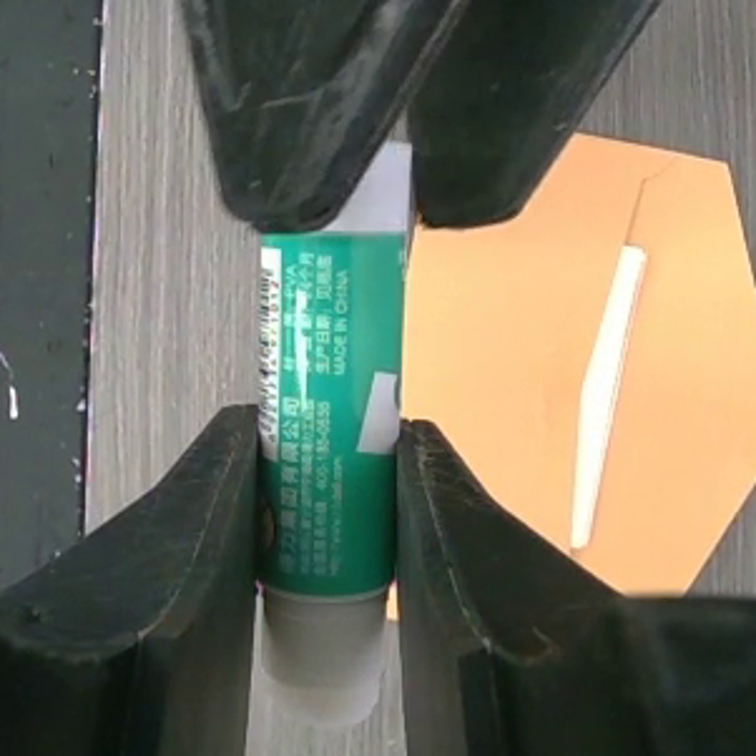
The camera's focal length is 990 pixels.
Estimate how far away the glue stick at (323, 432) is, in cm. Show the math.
True size ≈ 1.8 cm
Edge pixels: (261, 429), (396, 436)
Apparent size = √((396 - 261)² + (436 - 429)²) = 135 px
Distance from the camera = focal length × true size / apparent size = 990 × 1.8 / 135 = 13.2 cm
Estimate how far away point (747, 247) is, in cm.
42.4
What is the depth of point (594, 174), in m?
0.423
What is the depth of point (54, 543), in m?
0.419
